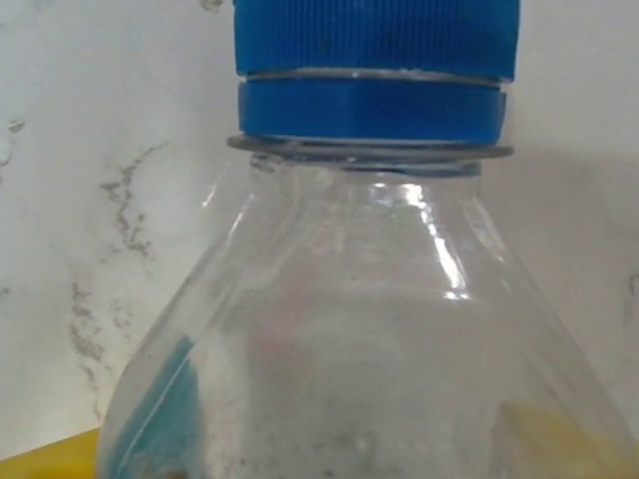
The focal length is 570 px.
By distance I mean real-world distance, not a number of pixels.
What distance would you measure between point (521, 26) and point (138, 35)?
0.066 m

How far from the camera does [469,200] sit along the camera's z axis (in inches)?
4.06

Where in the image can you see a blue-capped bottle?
(370, 371)

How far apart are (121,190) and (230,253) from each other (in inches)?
0.80

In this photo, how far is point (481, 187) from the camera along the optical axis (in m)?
0.103

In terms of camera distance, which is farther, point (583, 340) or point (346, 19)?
point (583, 340)

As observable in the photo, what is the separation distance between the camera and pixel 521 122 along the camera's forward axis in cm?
10.2

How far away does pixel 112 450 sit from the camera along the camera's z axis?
0.251ft

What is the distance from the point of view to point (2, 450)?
3.81 inches

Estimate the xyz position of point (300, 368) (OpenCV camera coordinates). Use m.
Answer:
(-0.003, 0.021, 0.092)

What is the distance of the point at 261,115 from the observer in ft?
0.257

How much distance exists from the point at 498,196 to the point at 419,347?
3.2 cm

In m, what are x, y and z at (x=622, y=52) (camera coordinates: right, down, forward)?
(0.058, -0.036, 0.103)

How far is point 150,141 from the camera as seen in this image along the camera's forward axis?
9.1 centimetres

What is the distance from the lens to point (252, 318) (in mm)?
96

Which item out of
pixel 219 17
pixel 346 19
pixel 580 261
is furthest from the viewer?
pixel 580 261

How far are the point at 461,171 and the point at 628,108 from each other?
0.123 ft

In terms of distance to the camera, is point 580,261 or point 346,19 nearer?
point 346,19
